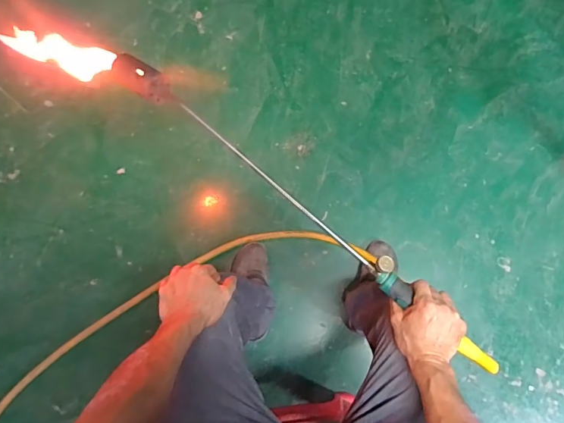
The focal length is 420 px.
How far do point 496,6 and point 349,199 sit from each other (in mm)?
767

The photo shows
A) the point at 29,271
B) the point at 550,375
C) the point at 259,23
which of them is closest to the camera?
the point at 550,375

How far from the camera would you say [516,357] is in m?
1.047

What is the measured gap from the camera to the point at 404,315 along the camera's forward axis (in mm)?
590

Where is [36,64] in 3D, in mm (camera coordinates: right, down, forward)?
(-715, -429, 1283)

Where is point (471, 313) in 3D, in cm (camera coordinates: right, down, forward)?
(49.3, 26.4, 107.1)

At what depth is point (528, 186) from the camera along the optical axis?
1139 millimetres

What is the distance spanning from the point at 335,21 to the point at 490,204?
0.707 metres

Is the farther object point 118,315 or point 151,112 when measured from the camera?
point 151,112

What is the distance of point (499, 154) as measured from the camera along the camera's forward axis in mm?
1163

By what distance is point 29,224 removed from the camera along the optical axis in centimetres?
118.5

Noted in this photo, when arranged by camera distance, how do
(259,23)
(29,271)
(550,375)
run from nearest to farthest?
(550,375), (29,271), (259,23)

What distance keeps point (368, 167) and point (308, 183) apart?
172mm

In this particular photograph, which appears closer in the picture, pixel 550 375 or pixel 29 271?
pixel 550 375

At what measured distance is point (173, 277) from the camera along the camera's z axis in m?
0.648

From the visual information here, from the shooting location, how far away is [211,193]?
3.855 feet

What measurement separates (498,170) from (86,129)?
1.181m

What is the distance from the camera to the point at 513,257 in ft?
3.643

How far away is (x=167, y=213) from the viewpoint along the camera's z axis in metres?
1.184

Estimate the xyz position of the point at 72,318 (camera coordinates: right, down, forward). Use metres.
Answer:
(-0.542, 0.277, 1.133)

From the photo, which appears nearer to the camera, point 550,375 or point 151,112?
point 550,375

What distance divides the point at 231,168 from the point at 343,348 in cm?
56.3

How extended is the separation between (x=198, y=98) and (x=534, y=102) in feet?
3.209
